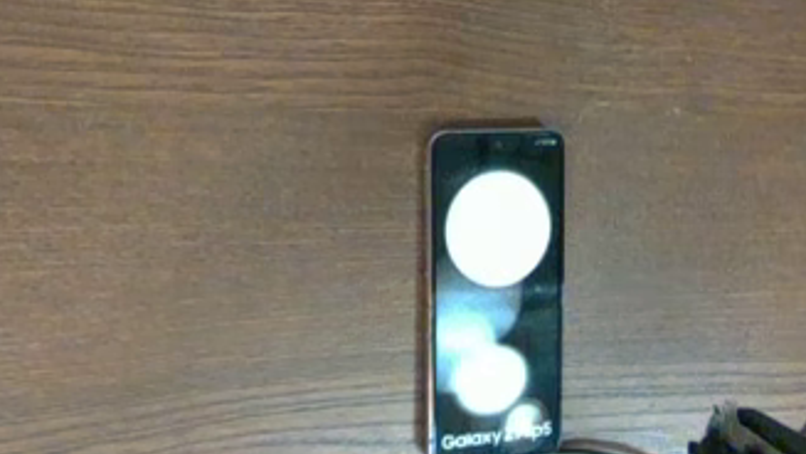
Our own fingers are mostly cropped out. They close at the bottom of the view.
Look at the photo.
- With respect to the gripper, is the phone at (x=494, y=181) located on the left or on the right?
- I'm going with right.
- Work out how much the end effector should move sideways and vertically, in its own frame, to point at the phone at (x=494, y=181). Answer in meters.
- It's 0.072 meters right and 0.104 meters down.
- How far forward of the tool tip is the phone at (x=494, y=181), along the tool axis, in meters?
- 0.268 meters in the pointing direction.
